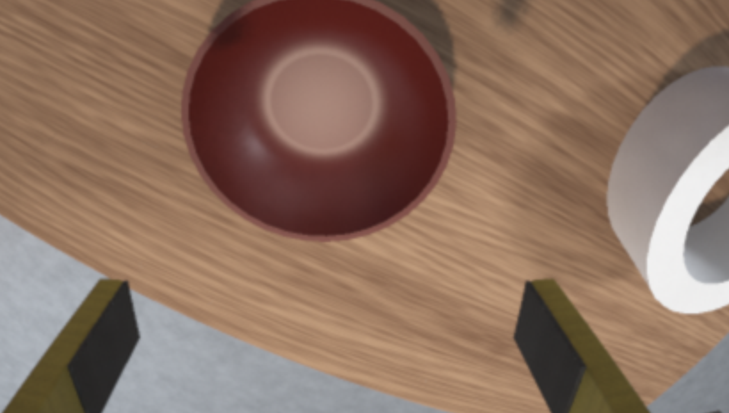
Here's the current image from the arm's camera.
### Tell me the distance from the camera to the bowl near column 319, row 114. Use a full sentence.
The camera is separated from the bowl near column 319, row 114 by 20.4 centimetres.

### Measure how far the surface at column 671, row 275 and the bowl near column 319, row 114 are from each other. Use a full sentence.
The direct distance between the surface at column 671, row 275 and the bowl near column 319, row 114 works out to 17.8 centimetres.

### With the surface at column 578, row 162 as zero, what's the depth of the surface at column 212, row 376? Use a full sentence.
The front-to-back separation from the surface at column 578, row 162 back to the surface at column 212, row 376 is 134.4 centimetres.

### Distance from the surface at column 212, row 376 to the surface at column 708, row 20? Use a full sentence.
The surface at column 212, row 376 lies at a distance from the surface at column 708, row 20 of about 167.5 centimetres.

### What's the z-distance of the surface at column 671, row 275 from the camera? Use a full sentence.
From the lens, the surface at column 671, row 275 is about 20.0 centimetres away.

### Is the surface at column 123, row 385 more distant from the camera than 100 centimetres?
Yes.

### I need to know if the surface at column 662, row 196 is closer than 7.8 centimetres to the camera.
No.

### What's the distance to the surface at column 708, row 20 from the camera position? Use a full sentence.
The z-distance from the camera to the surface at column 708, row 20 is 18.2 centimetres.

